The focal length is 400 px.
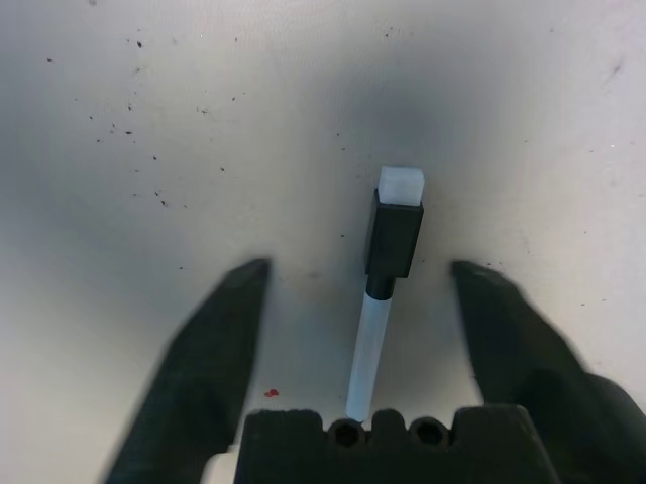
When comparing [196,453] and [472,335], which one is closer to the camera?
[196,453]

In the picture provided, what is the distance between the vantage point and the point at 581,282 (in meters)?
0.126

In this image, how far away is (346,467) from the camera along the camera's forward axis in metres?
0.056

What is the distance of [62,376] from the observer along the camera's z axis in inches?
6.49

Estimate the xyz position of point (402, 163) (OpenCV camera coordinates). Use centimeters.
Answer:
(2.2, -2.1, 10.7)

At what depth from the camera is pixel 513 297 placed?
96 millimetres

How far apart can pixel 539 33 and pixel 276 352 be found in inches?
5.02

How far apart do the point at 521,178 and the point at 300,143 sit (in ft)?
0.200

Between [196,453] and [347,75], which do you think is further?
[347,75]

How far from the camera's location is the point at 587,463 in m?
0.065

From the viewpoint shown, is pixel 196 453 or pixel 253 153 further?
pixel 253 153

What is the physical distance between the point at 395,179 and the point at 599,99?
52mm

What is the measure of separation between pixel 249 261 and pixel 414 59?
0.073 meters

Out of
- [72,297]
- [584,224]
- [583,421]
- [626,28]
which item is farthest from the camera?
[72,297]

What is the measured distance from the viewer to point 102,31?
0.302 feet

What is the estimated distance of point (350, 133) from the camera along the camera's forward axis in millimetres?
103

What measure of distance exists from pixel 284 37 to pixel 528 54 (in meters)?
0.057

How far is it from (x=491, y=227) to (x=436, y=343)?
0.166 feet

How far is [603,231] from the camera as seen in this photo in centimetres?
11.6

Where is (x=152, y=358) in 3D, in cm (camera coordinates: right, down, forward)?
(-6.6, 4.7, 15.6)

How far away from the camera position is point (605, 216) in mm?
113

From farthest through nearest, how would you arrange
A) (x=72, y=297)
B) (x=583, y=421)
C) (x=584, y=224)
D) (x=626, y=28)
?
(x=72, y=297)
(x=584, y=224)
(x=626, y=28)
(x=583, y=421)

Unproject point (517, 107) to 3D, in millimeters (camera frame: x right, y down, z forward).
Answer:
(49, -33, 98)
